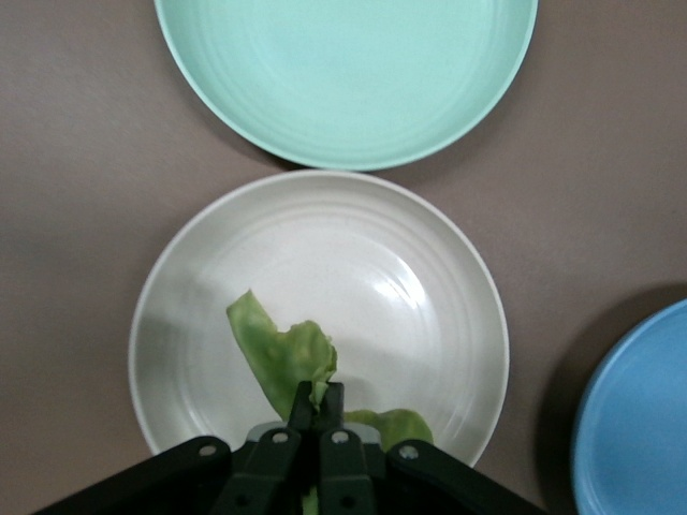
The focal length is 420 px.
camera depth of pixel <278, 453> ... 0.110 metres
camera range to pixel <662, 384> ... 0.249 metres
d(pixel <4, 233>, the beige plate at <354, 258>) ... 0.196 metres
